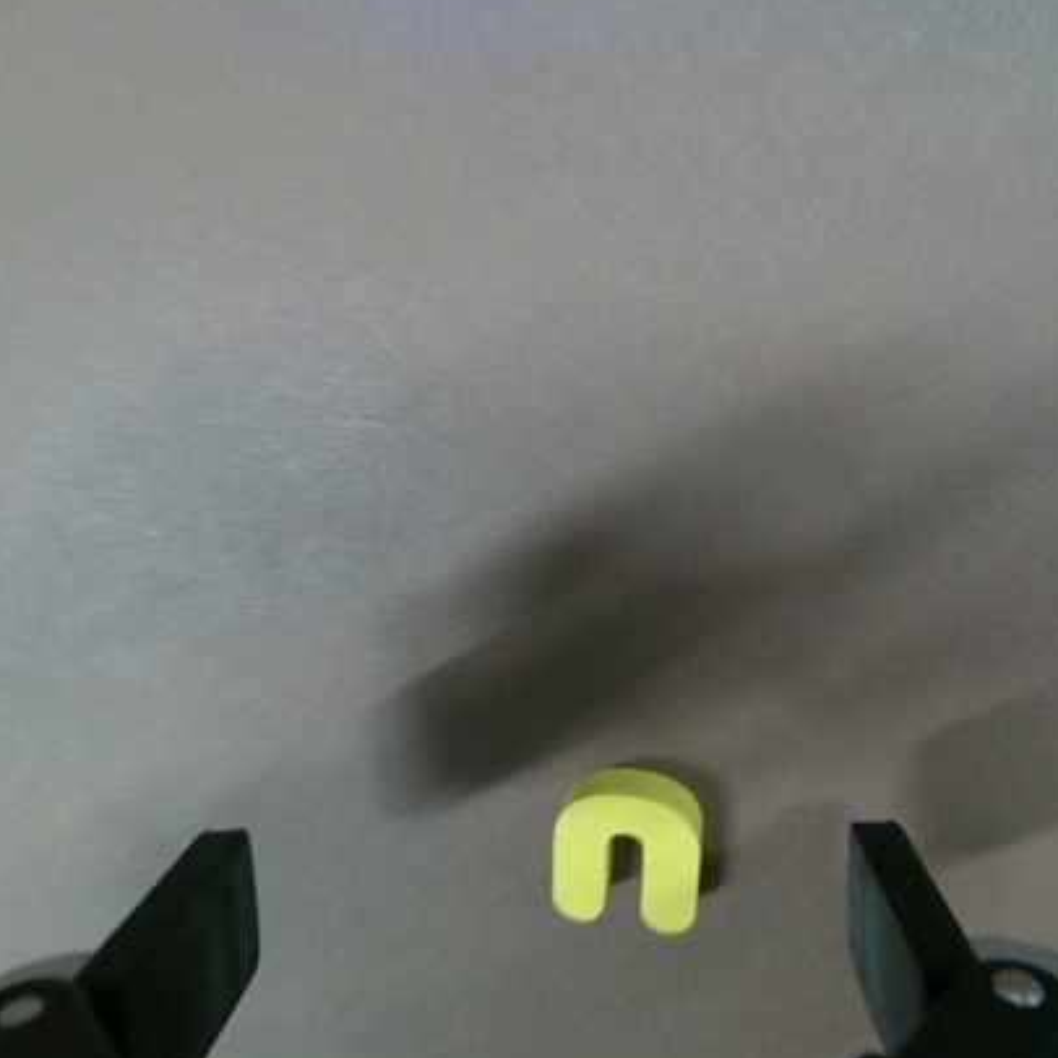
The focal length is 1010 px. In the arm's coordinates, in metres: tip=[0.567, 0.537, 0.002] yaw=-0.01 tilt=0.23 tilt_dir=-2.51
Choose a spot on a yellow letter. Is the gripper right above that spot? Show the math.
Yellow letter: pixel (631, 809)
Going straight down, the gripper lands at: (555, 840)
Offset right in the image ≈ 0.013 m
Offset up in the image ≈ 0.009 m
Image right, in the arm's axes = (cos(yaw), sin(yaw)) = (cos(-0.01), sin(-0.01)) = (1.000, -0.010)
Image up, in the arm's axes = (-sin(yaw), cos(yaw)) = (0.010, 1.000)
Move = offset right * image right + offset up * image up = 0.013 * (1.000, -0.010) + 0.009 * (0.010, 1.000) = (0.013, 0.009) m
New position = tip + move = (0.567, 0.537) + (0.013, 0.009) = (0.580, 0.546) m
Length of the move = sqrt(0.013^2 + 0.009^2) = 0.016 m
Lined up (within 0.02 m)? 0.016 < 0.02, so yes
